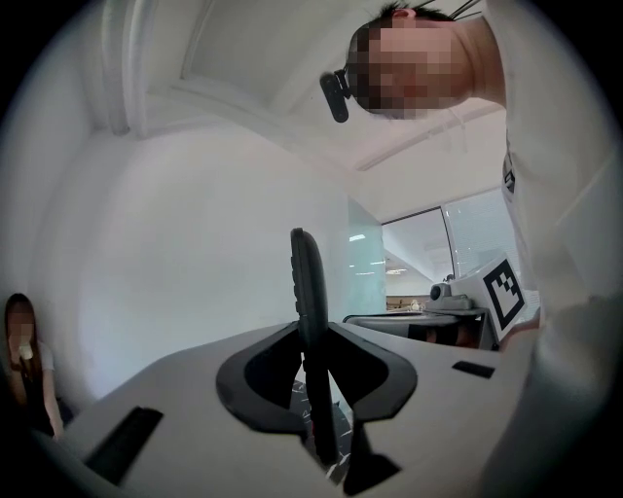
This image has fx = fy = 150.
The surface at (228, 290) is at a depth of 773 mm.
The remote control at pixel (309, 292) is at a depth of 95 mm.
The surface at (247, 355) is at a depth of 60 mm.
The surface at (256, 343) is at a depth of 70 mm.
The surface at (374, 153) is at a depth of 1926 mm.
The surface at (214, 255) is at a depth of 759 mm.
